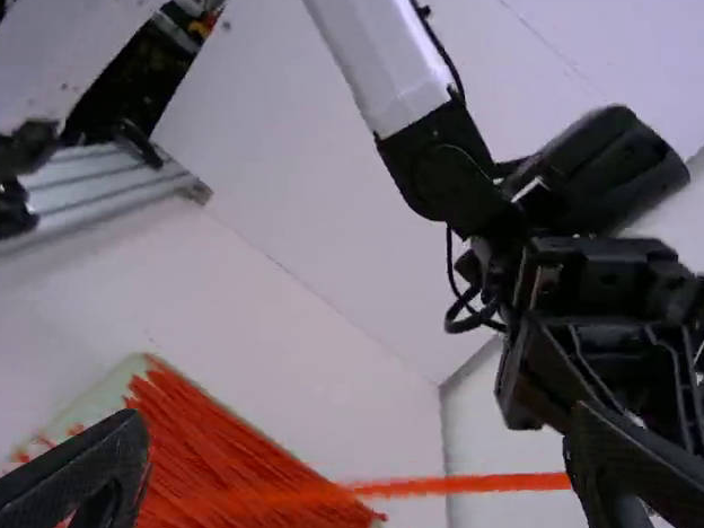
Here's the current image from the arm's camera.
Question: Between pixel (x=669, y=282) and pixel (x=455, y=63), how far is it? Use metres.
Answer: 0.642 metres

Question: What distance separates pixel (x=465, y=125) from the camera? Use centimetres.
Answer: 25.6 centimetres

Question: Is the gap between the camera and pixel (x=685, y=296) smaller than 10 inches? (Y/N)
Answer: Y

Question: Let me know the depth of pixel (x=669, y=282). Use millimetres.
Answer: 184 millimetres

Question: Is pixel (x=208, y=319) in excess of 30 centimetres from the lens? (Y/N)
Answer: Y

